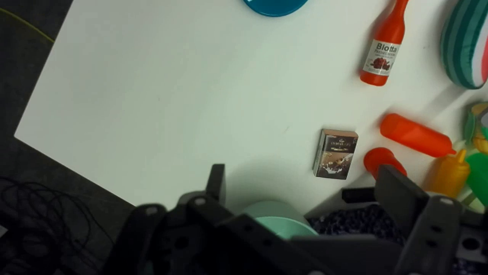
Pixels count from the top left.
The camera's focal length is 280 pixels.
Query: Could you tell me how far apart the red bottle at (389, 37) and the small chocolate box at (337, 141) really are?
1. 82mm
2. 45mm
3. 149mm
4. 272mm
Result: 3.
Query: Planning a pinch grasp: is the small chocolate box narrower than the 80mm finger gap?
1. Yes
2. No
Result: 1.
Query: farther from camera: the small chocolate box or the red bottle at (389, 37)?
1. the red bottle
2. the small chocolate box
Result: 2.
